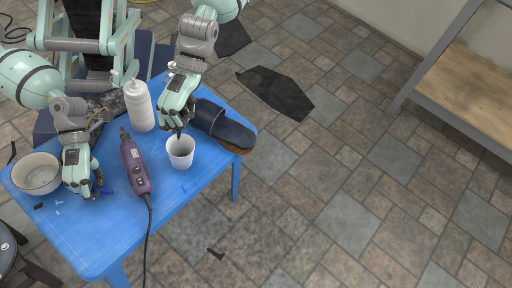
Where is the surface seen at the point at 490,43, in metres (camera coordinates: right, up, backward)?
(1.310, 0.562, -1.834)

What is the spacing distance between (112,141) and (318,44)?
1537mm

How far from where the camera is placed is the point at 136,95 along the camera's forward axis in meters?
0.824

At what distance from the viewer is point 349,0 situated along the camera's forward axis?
2231 millimetres

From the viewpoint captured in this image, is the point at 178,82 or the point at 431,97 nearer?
the point at 178,82

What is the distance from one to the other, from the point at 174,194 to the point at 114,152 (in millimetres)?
211

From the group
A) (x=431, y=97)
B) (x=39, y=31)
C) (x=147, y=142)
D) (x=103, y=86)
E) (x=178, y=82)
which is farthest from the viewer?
(x=431, y=97)

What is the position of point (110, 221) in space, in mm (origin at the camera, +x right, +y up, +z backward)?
(-355, -189, -800)

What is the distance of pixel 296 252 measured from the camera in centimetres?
133.0

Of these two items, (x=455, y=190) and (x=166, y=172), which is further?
(x=455, y=190)

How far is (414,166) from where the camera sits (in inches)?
65.24

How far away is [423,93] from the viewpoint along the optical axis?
5.299 feet

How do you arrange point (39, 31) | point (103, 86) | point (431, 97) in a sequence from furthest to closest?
1. point (431, 97)
2. point (103, 86)
3. point (39, 31)

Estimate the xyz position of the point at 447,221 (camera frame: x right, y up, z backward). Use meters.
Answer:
(0.882, -0.357, -1.511)

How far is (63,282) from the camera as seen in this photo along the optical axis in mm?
1153

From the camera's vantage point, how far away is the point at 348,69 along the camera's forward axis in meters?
1.989

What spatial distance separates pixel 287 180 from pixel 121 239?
0.864 metres

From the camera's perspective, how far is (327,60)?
78.97 inches

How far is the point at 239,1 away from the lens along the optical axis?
0.679m

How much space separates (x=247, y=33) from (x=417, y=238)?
1.455 m

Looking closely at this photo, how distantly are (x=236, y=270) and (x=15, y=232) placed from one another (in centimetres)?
78.1

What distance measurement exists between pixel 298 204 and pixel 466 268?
758mm

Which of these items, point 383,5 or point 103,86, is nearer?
point 103,86
